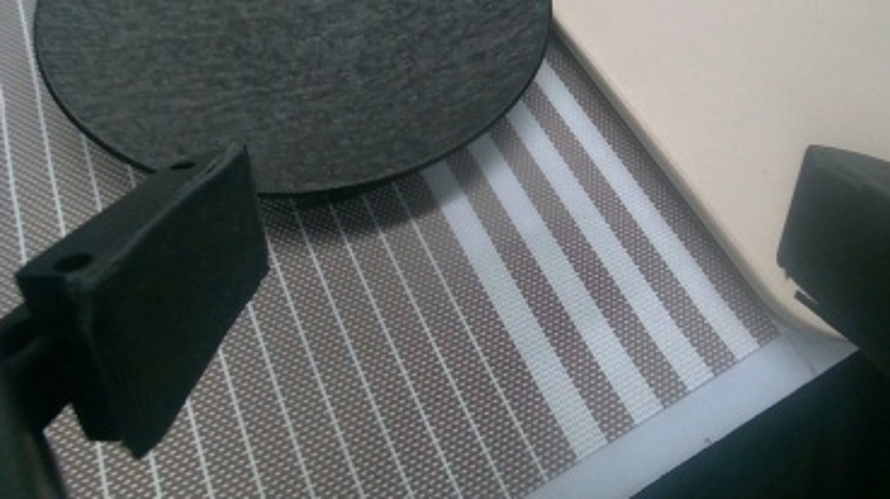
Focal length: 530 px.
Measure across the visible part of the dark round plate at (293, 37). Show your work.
True size ≈ 19.2 cm
Opposite edges: (37, 59), (541, 59)
Size in the image = 541 − 37 = 504 px
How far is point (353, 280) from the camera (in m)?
0.186
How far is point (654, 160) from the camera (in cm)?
22.3
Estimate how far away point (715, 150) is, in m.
0.227
